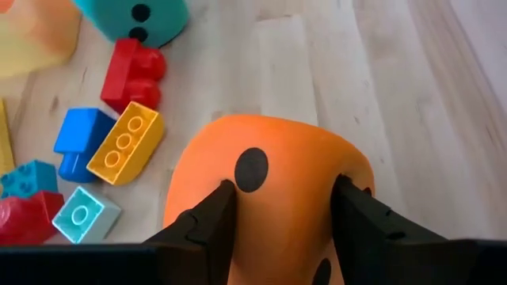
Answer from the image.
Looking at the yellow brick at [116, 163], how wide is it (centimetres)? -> 3.4
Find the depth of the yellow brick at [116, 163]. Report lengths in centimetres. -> 19.1
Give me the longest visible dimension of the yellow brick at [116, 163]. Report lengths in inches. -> 2.5
